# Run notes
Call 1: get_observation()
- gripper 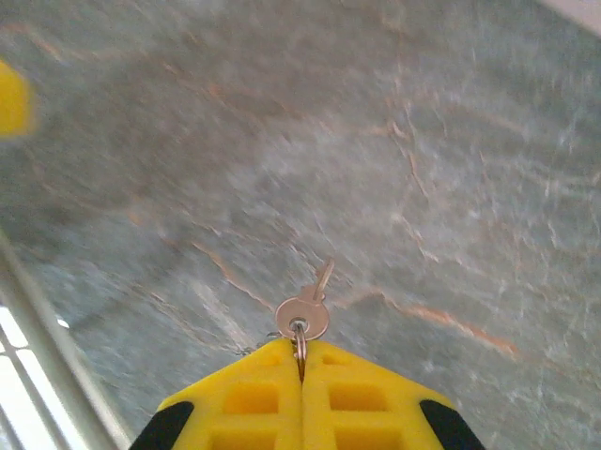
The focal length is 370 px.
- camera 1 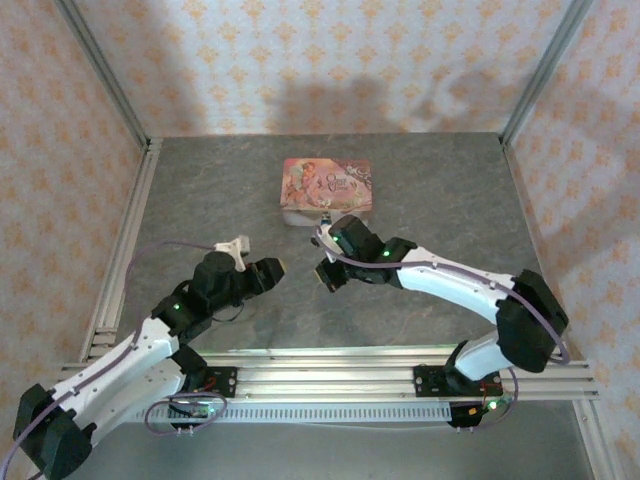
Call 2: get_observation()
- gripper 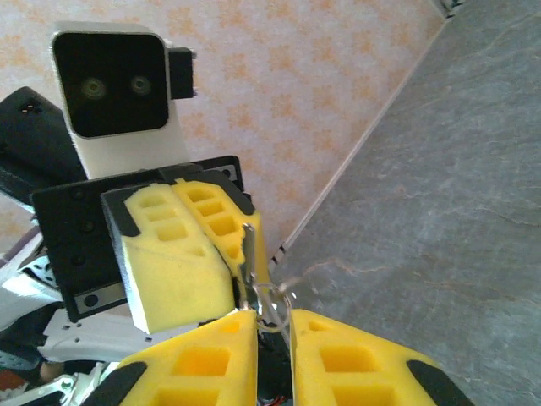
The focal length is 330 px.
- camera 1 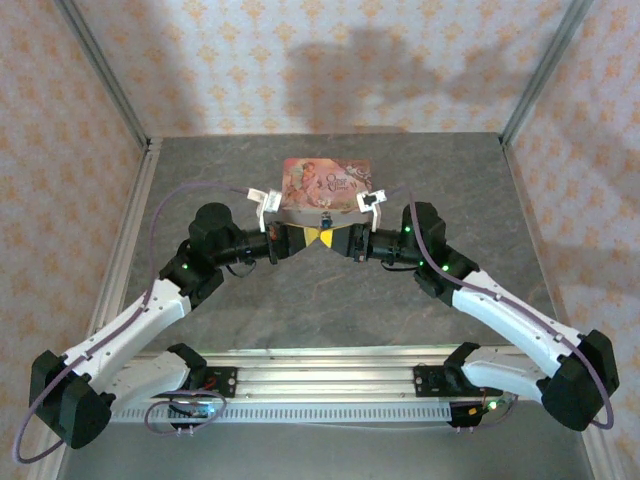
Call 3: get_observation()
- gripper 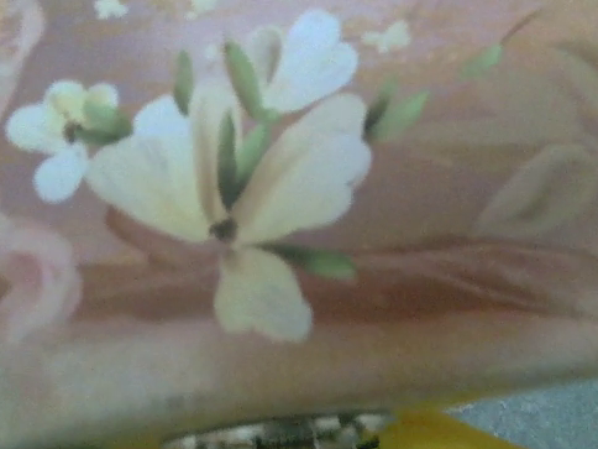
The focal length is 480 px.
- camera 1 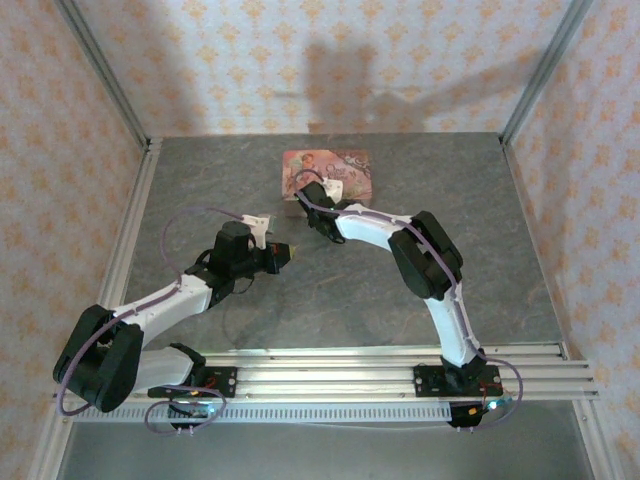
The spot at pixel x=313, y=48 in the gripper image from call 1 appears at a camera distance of 9 inches.
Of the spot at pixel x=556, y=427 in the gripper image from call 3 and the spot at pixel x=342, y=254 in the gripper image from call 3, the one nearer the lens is the spot at pixel x=342, y=254 in the gripper image from call 3.
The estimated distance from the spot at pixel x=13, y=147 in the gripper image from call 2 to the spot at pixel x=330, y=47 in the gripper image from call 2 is 25 inches.
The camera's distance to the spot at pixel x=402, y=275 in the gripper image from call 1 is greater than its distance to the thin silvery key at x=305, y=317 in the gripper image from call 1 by 4 inches.
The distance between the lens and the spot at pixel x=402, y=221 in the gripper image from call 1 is 8 inches.
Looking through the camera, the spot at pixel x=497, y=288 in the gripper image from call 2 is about 13 inches away.
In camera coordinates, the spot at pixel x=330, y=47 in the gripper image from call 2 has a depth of 27 inches.
